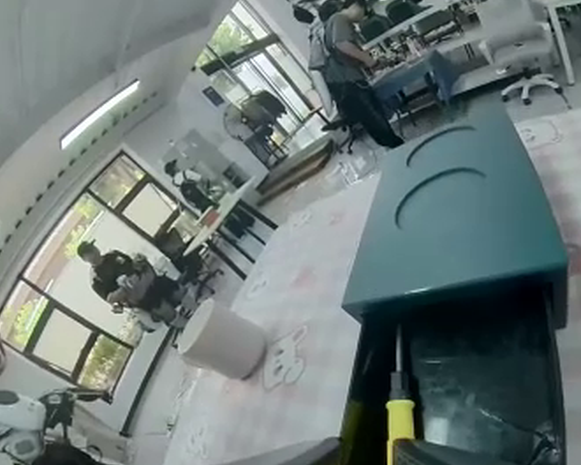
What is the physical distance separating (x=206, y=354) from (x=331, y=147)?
417.6cm

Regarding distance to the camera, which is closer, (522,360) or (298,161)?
(522,360)

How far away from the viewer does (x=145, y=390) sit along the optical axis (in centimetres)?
408.7

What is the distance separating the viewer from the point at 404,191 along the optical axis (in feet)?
0.777

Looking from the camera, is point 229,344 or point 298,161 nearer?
point 229,344

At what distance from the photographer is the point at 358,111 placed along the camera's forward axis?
231.5cm

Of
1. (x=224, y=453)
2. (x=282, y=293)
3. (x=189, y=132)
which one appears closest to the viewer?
(x=224, y=453)

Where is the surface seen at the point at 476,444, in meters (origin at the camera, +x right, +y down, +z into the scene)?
(0.102, 0.118, 0.095)

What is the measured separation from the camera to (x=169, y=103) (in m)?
5.291

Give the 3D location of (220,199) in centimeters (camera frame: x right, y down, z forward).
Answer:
(-57.5, -27.7, 236.6)

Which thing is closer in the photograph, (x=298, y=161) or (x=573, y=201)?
(x=573, y=201)

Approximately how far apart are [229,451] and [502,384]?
12.41 inches

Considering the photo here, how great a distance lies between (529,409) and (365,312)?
12.6 cm

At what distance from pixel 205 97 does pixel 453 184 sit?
20.977 ft

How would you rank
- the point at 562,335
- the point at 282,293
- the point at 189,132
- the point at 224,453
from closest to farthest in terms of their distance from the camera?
the point at 562,335
the point at 224,453
the point at 282,293
the point at 189,132

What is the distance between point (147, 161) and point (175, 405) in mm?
4026

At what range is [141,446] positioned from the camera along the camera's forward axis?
2.941 m

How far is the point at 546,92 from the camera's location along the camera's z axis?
163.3 centimetres

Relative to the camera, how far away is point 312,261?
0.426 metres

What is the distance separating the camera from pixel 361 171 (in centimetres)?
295.1

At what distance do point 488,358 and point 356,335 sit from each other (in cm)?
13.8

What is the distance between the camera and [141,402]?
3.906 m

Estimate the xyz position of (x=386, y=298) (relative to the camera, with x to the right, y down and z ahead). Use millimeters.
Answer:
(60, 41, 160)
